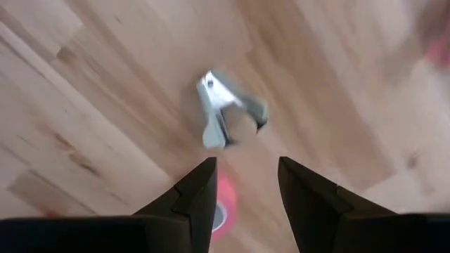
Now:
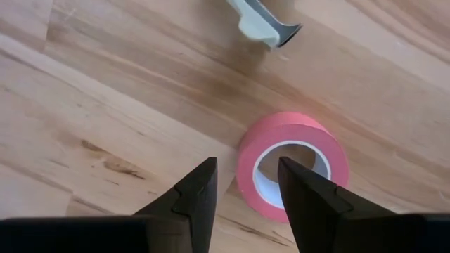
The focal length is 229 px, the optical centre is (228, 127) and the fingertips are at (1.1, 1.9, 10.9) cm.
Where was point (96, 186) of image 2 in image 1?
[55, 168]
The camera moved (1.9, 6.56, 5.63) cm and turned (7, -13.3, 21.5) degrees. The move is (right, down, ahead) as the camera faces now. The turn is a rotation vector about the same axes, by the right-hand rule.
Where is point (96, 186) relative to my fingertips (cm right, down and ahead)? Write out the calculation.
Match in image 1: (55, 168)
Lens distortion: small
With the camera's turn undone = (55, 168) rotated by (-7, 13.3, -21.5) degrees = (149, 237)
Shift in x = 149 - 96 = 53 px
Pixels from centre = 149 - 228 = -79 px
Depth = (focal length * move right - pixels from centre * move ahead) / shift = (229 * 1.9 - (-79) * 5.63) / 53 = (435.1 - (-444.77)) / 53 = 879.87 / 53 = 16.6 cm
Right of the camera ~ -9.7 cm
Down from the camera ~ 4.4 cm
From the fingertips = (right, down, depth) - fingertips = (-9.7, 4.4, 16.6) - (1.1, 1.9, 10.9) = (-10.8, 2.5, 5.7) cm
If I closed now, would that point be between the fingertips? no
